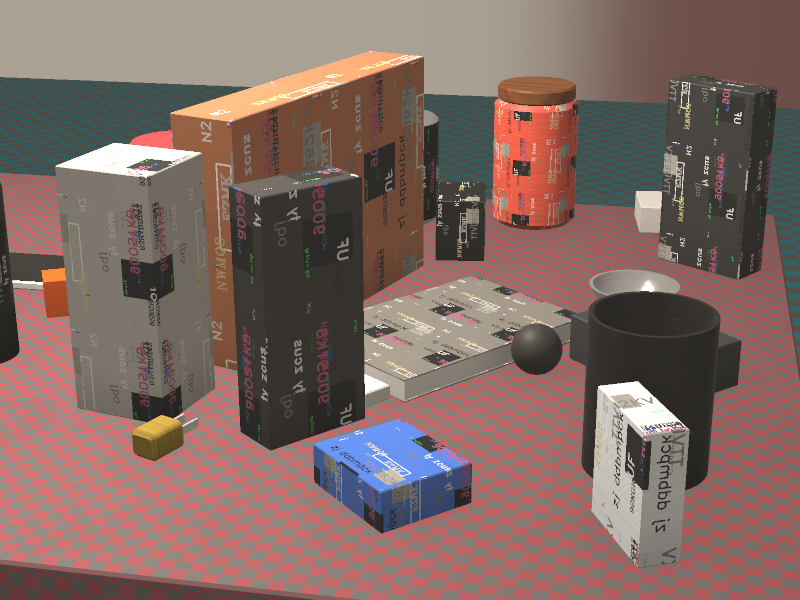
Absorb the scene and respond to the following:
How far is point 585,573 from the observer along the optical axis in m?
0.803

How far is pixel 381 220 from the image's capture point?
4.034ft

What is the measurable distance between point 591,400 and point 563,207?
54.3 cm

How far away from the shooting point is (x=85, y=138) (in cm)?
495.5

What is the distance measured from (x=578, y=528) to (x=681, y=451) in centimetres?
9.8

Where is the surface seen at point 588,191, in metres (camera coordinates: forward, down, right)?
(4.288, -0.336, 0.584)

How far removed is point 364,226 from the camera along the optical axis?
1.205 m

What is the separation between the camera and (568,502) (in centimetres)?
88.3

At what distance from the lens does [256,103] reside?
1.064 m

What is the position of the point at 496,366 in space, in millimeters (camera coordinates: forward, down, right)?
(1086, 52, 76)

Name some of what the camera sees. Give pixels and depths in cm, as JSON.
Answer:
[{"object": "ball", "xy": [536, 349], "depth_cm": 105.0}]

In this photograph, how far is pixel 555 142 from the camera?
138.6cm

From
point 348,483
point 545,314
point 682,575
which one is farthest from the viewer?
point 545,314

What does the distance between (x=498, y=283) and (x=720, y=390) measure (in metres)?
0.286

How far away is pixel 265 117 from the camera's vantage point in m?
1.047

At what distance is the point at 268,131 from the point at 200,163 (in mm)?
85

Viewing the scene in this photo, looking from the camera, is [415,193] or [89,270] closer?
[89,270]

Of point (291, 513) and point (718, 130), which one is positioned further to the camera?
point (718, 130)
